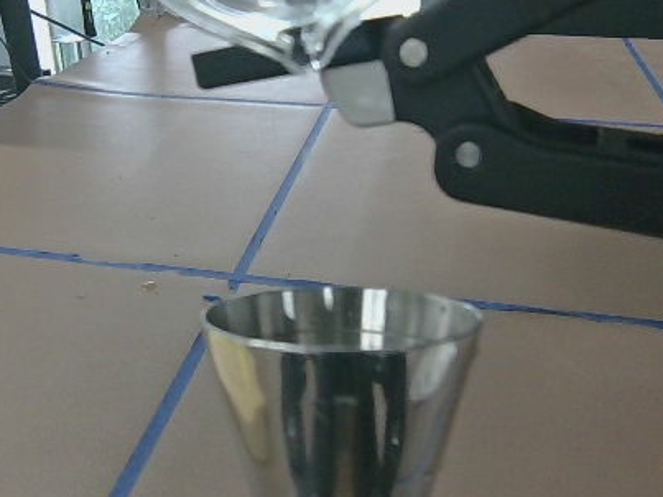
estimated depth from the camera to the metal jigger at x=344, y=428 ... 13.5 centimeters
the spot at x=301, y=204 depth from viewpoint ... 69.0 centimeters
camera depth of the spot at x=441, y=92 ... 13.1 centimeters
